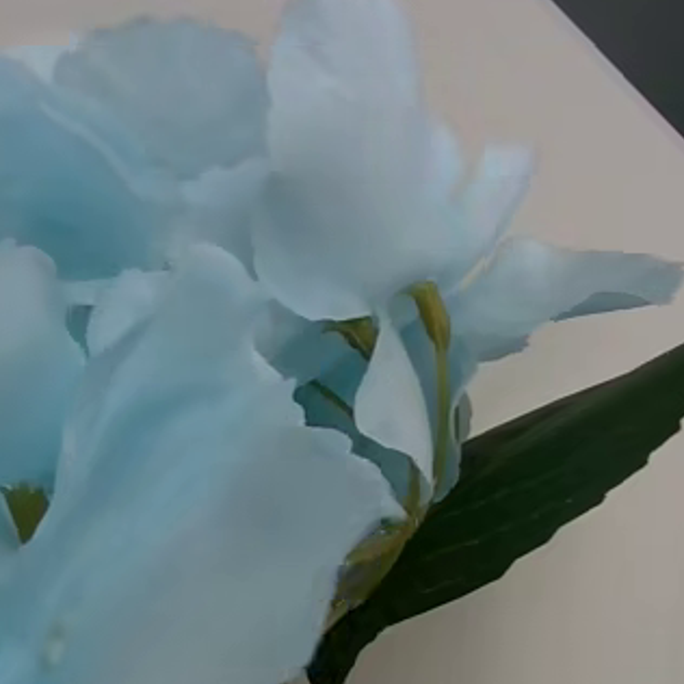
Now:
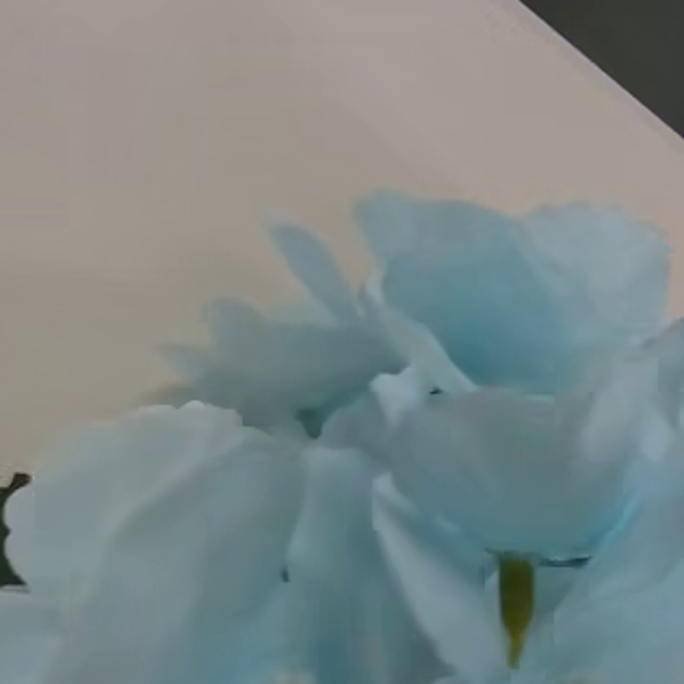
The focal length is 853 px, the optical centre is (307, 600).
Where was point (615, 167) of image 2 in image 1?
[482, 8]
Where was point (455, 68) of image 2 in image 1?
out of view
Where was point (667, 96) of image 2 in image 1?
out of view
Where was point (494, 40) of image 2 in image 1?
out of view
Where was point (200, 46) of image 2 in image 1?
out of view
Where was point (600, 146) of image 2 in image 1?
out of view
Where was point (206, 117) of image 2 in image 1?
out of view
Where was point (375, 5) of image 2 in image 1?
out of view
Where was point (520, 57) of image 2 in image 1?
out of view
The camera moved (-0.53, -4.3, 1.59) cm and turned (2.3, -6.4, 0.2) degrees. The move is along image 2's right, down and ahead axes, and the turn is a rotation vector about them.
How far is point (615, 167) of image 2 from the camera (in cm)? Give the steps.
Match in image 1: (482, 8)
Lens distortion: too large to triangulate
Depth: about 21.3 cm
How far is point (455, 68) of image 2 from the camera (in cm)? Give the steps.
Match in image 1: out of view, so can't triangulate
Depth: about 19.3 cm
